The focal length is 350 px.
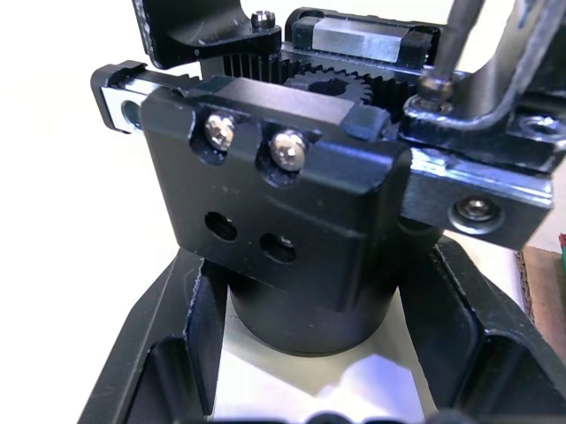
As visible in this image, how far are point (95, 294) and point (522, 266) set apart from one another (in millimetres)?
127

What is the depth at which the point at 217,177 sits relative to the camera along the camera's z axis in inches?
2.24

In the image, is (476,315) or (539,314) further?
(539,314)

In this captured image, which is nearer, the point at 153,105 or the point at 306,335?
the point at 153,105

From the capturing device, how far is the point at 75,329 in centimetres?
9.5

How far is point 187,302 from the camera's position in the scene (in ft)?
0.209

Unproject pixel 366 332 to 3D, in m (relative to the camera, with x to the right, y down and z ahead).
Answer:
(0.020, 0.029, 0.083)

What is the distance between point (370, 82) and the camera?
2.74 inches

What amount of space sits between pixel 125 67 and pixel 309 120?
4.1 cm

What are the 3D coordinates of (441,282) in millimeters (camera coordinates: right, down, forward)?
(31, 14, 68)

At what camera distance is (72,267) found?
107 millimetres

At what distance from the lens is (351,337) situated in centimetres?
8.2

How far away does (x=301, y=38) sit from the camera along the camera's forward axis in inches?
2.98

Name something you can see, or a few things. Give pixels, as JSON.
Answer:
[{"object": "screw", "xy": [431, 86]}]

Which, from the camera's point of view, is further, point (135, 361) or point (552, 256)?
point (552, 256)

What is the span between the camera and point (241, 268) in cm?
6.6

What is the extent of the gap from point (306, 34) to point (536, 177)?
2.04 inches

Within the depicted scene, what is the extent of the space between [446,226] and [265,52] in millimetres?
51
